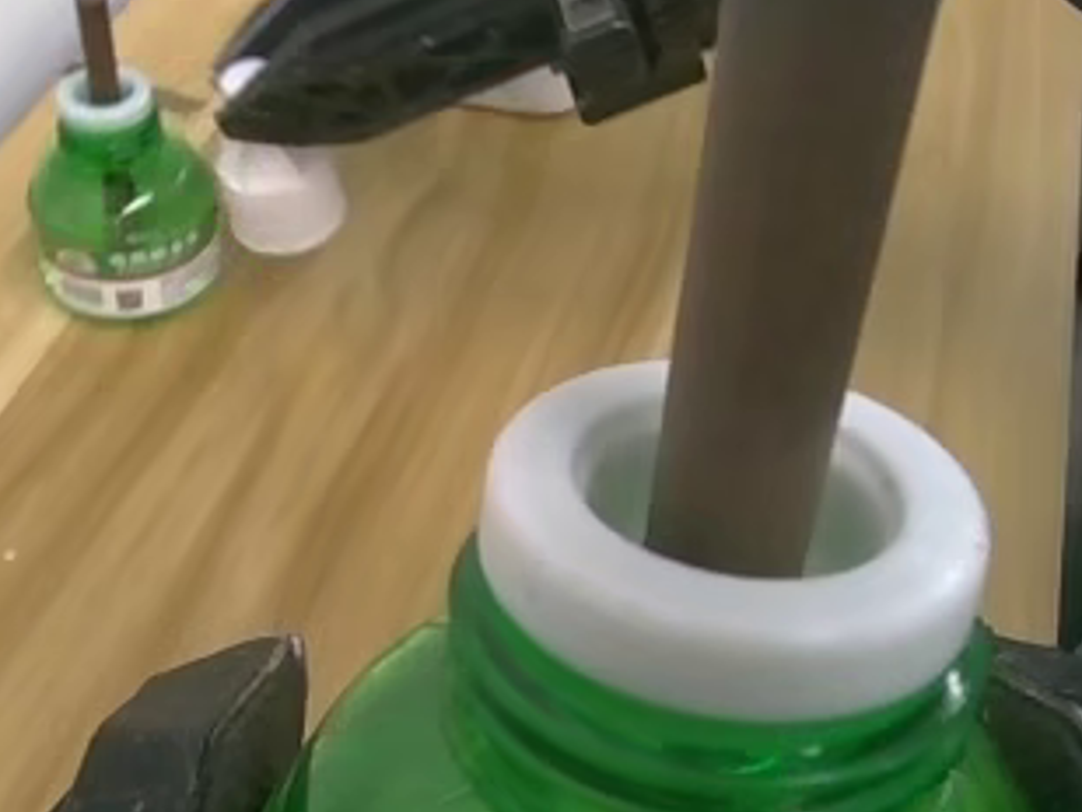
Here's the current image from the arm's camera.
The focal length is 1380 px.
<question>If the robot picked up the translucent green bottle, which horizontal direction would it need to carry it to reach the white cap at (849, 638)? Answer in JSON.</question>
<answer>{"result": "right"}</answer>
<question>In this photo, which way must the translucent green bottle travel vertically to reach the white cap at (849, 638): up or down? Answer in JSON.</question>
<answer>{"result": "down"}</answer>
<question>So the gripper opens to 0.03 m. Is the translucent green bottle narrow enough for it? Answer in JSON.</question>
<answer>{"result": false}</answer>
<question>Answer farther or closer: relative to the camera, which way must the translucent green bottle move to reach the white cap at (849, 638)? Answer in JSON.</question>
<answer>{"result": "closer"}</answer>
